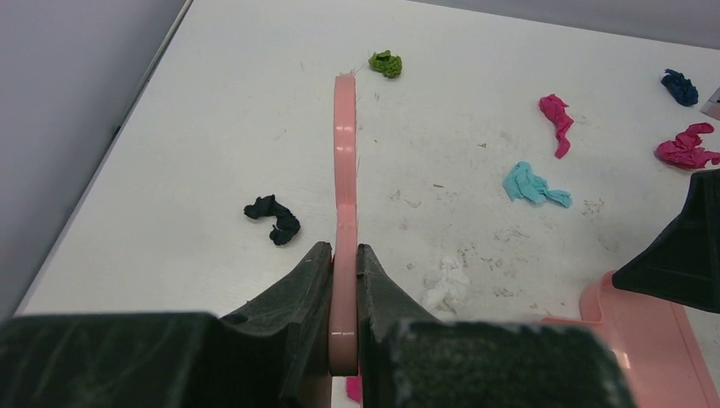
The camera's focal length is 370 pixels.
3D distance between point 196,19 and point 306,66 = 19.5 cm
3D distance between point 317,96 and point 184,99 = 17.3 cm
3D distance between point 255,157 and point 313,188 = 8.3 cm
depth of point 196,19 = 55.2 cm
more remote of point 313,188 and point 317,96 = point 317,96
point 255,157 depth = 44.5 cm
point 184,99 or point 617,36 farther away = point 617,36
